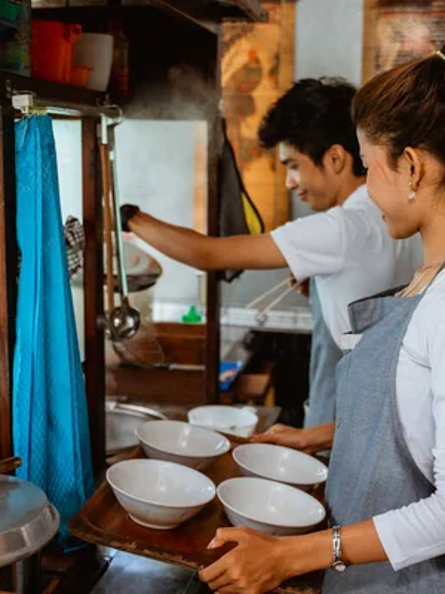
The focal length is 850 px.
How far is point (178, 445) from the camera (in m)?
2.055
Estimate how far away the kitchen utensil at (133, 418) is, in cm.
277.9
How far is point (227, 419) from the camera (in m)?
2.658
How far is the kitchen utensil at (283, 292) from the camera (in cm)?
475.0
